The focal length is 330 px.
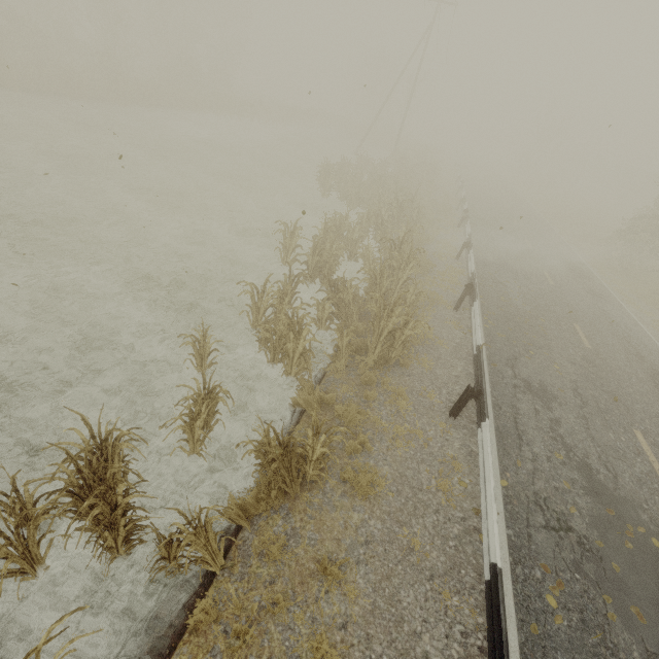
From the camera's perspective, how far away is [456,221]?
20500 mm

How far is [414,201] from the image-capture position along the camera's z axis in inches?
666

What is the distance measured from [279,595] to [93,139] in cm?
2299

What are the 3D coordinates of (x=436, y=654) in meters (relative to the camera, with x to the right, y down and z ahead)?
(1.30, 3.96, 4.01)

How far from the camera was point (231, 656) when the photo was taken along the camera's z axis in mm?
3607

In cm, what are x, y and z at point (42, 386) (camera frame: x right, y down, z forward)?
(-528, 105, 607)

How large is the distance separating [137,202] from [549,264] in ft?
64.8

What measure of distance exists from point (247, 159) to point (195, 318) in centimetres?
1835

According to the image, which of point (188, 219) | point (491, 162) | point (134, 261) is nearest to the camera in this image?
point (134, 261)

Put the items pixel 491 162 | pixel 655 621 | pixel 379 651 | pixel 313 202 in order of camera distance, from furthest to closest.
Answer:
pixel 491 162, pixel 313 202, pixel 655 621, pixel 379 651

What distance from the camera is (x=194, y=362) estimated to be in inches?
292

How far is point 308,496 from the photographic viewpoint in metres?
5.09

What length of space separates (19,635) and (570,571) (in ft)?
23.6

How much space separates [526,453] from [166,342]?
8.16 meters

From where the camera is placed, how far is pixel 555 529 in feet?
17.9

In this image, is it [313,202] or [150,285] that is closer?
[150,285]

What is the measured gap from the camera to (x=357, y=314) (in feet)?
30.5

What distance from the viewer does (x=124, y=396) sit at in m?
6.31

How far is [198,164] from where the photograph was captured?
1914 cm

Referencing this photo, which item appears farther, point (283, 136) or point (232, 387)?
point (283, 136)

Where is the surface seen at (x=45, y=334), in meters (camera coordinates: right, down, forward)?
(-6.06, 0.10, 7.04)

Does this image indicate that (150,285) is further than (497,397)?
Yes

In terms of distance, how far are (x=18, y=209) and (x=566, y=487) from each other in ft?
54.7
